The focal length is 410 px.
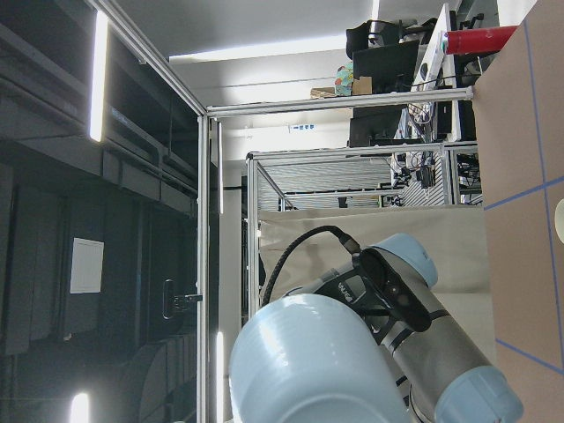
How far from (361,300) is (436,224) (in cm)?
158.2

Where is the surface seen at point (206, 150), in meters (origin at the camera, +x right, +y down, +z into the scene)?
(-0.269, -0.211, 1.435)

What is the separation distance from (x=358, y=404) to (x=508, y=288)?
1.069m

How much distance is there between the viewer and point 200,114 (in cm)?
141.7

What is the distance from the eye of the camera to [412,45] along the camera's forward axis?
1.998m

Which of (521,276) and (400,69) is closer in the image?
(521,276)

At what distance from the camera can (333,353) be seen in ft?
0.803

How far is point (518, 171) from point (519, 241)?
179 mm

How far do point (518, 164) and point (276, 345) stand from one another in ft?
3.251

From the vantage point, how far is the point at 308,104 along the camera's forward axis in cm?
139.4

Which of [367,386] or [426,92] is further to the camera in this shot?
[426,92]

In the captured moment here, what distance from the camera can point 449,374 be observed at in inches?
14.45

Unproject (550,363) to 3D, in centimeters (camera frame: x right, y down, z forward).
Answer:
(59.3, 34.0, 89.9)

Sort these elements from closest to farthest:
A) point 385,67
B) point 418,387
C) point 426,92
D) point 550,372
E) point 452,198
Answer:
point 418,387 → point 550,372 → point 426,92 → point 452,198 → point 385,67

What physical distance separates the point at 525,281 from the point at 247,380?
97.9 centimetres

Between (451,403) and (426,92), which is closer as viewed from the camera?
(451,403)

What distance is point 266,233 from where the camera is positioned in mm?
1952

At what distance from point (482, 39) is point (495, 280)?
0.701 metres

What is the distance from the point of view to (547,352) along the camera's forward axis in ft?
2.986

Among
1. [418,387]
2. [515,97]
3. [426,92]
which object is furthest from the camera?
[426,92]

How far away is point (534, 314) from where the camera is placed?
971 mm

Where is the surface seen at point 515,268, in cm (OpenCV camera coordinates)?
(61.0, 15.3, 106.9)

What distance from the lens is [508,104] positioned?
1.063 metres
